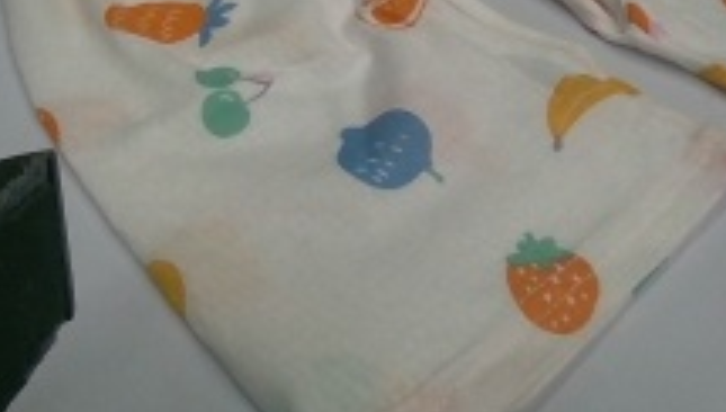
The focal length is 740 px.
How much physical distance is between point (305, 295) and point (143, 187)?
0.06 m

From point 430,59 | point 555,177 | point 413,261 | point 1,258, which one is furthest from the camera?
point 430,59

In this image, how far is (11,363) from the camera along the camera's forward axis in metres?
0.08

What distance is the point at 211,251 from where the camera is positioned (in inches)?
7.26

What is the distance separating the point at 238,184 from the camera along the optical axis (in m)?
0.20

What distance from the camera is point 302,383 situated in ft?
0.54

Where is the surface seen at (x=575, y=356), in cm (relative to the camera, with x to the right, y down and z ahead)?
(5.0, 3.5, 17.5)

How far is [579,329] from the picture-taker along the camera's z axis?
179 mm

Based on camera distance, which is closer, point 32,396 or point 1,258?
point 1,258

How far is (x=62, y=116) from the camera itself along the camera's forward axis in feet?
0.69

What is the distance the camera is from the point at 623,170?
21.4cm

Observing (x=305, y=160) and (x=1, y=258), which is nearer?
(x=1, y=258)

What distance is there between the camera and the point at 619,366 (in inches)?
6.95

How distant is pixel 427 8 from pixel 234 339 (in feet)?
0.44

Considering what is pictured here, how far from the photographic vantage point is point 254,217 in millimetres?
192

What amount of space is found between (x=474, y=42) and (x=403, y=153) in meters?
0.06

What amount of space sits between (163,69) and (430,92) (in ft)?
0.27

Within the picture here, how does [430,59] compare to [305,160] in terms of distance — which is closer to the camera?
[305,160]

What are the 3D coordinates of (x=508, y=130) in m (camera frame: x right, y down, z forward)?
(0.044, -0.023, 0.221)

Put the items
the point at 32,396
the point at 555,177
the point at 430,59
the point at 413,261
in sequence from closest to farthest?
the point at 32,396 < the point at 413,261 < the point at 555,177 < the point at 430,59

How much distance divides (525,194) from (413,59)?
0.06 metres

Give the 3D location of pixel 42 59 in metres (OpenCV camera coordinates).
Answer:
(-0.100, -0.046, 0.225)

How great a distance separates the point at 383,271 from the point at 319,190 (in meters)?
0.03
